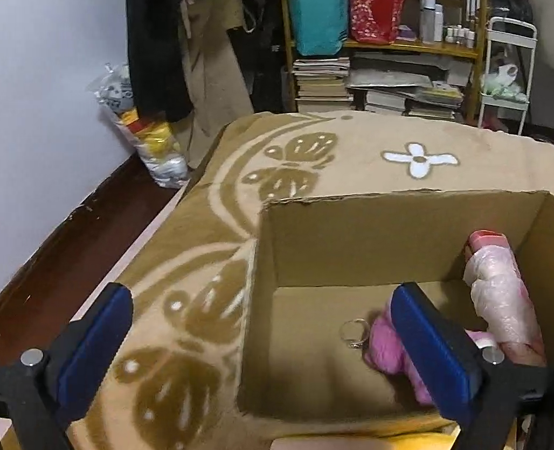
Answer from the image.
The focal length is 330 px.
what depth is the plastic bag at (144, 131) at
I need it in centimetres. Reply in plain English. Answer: From the lens, the plastic bag at (144, 131) is about 101.4cm away.
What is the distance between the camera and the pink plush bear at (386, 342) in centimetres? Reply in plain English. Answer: Looking through the camera, the pink plush bear at (386, 342) is about 21.7cm away.
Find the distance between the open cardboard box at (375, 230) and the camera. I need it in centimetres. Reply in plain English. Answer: In this image, the depth of the open cardboard box at (375, 230) is roughly 24.1cm.
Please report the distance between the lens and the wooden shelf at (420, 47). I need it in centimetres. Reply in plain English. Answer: In camera coordinates, the wooden shelf at (420, 47) has a depth of 92.5cm.
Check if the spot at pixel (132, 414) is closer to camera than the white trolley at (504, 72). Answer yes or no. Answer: Yes.
